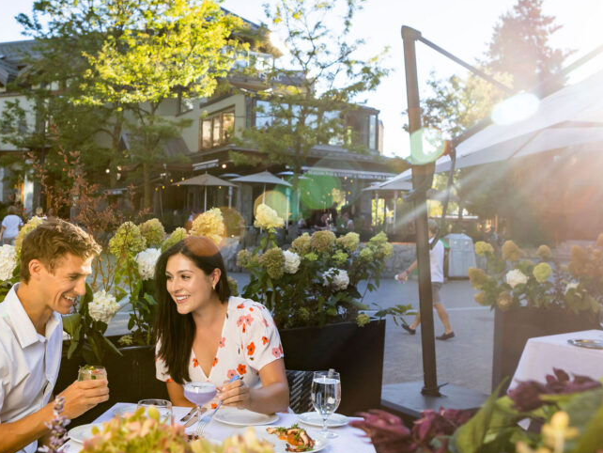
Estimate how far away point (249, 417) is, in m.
2.451
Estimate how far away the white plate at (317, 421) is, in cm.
245.1
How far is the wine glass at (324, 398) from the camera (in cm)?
238.5
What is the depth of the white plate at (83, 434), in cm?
218.9
